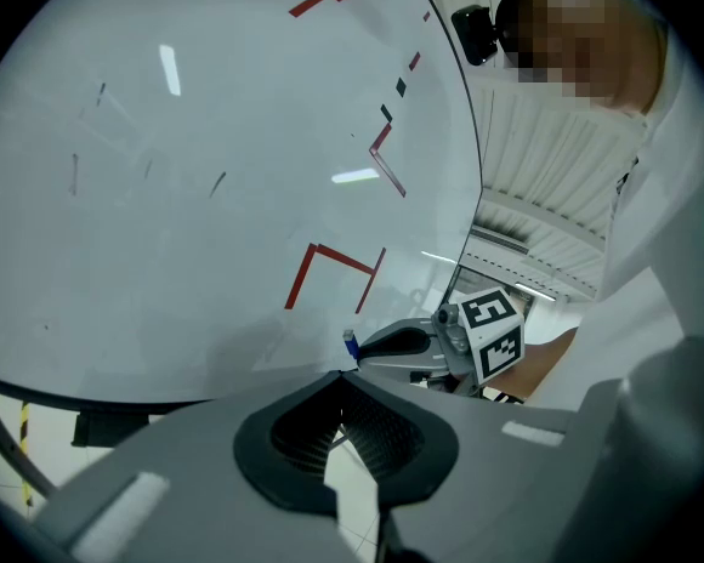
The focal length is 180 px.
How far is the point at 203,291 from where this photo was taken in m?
0.130

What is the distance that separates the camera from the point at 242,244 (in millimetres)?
144

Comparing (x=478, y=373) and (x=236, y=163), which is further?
(x=478, y=373)

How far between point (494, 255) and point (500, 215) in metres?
1.232

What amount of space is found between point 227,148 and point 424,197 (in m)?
0.354

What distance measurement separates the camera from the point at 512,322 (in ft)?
0.483

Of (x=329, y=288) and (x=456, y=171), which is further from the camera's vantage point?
(x=456, y=171)

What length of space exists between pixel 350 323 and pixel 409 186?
0.264 metres

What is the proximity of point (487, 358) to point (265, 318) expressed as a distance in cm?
23.8

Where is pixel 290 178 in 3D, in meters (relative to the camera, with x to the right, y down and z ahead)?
(-0.056, -0.096, 0.153)

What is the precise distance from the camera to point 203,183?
0.104 m

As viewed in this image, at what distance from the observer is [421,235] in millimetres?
401

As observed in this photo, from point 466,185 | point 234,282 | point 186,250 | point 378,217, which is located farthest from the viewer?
point 466,185

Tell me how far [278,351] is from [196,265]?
0.477 ft

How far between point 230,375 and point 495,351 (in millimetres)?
289

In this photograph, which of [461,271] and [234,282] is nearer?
[234,282]

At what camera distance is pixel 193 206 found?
104 millimetres

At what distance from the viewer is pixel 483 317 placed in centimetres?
17.5

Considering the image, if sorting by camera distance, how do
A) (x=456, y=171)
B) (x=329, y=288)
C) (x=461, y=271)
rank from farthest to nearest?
(x=461, y=271)
(x=456, y=171)
(x=329, y=288)

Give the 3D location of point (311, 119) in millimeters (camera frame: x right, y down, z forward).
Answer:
(-37, -156, 140)

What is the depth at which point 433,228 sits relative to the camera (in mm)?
444

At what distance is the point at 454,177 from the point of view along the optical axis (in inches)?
17.45

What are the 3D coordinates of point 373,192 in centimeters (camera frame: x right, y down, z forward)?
(3.0, -12.3, 23.8)
